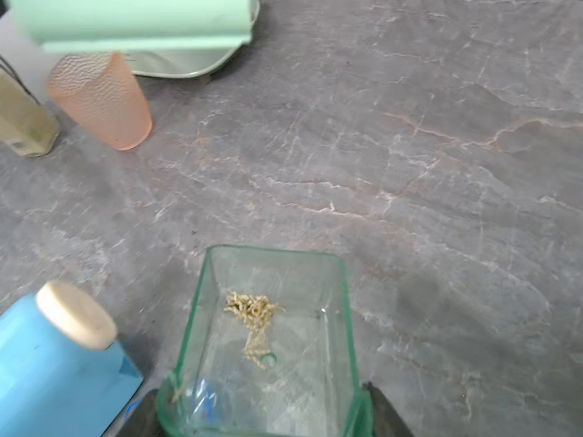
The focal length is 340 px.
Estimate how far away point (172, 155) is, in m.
0.330
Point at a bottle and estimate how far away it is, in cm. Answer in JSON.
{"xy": [2, 105], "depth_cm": 34.6}
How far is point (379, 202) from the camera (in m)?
0.241
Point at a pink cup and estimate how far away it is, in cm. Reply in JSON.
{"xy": [102, 101], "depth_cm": 30.0}
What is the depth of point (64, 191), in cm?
35.2
